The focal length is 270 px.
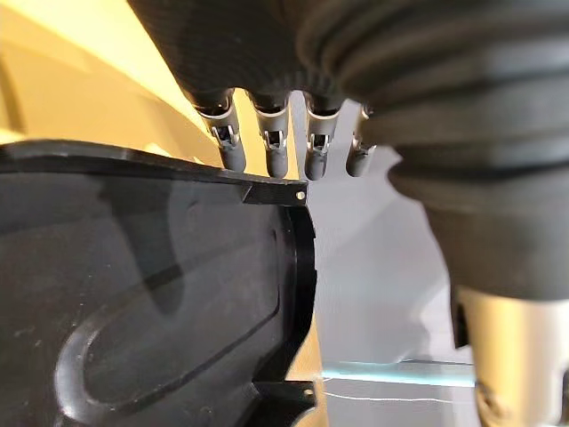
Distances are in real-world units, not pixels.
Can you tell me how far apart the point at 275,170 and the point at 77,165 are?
9.2cm

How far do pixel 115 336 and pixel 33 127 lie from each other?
0.088m

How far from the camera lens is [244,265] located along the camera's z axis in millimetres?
203

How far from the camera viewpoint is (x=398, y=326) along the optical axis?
0.698 m

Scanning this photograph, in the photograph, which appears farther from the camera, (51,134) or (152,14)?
(51,134)

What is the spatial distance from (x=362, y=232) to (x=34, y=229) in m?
0.657

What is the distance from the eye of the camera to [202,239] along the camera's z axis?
6.28 inches

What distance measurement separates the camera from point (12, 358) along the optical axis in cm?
7.8

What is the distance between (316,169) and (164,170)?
0.272 feet

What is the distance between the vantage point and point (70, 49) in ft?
0.372

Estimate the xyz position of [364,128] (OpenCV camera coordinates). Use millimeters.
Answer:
(18, -23, 66)

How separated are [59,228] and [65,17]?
0.298ft

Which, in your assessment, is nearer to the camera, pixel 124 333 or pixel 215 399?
pixel 124 333

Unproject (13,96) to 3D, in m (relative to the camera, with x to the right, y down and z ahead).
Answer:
(-0.102, -0.045, 0.096)

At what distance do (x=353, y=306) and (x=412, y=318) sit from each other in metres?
0.150

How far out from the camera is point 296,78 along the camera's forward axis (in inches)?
2.94

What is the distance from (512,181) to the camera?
0.157 ft

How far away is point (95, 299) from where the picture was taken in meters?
0.102

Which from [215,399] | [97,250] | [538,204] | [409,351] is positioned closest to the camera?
[538,204]

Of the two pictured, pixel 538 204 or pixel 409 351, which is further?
pixel 409 351

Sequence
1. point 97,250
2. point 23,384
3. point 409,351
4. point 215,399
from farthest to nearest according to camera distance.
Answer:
point 409,351 → point 215,399 → point 97,250 → point 23,384

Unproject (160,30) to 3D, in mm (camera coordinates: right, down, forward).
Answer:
(-32, -45, 64)

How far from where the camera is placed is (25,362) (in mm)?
81
